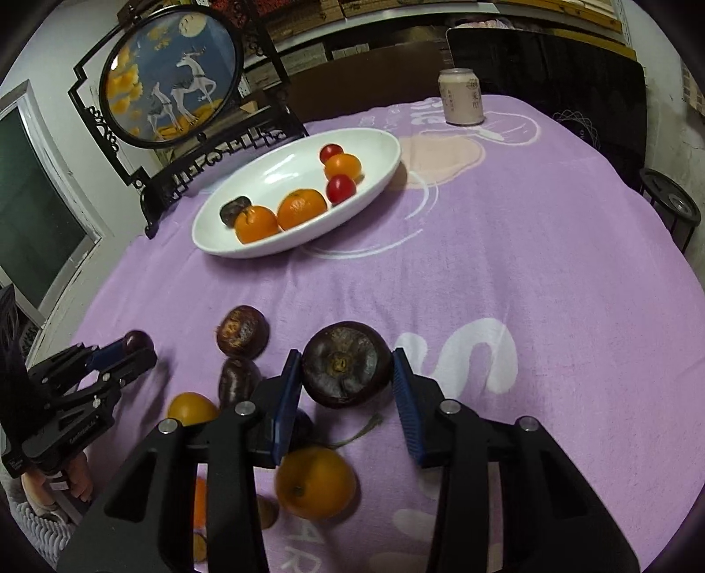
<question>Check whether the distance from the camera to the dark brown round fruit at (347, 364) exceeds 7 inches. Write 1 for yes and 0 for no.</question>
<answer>0</answer>
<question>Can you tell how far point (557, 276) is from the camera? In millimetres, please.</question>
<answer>136 millimetres or so.</answer>
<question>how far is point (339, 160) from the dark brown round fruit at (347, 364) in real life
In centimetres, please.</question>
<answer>About 21.8 centimetres apart.</answer>
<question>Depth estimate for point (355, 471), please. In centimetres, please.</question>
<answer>I'd say 11.1 centimetres.</answer>
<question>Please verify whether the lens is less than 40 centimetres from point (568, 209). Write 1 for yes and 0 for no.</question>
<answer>1</answer>
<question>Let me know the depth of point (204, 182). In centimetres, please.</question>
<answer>Roughly 49.5 centimetres from the viewpoint.</answer>
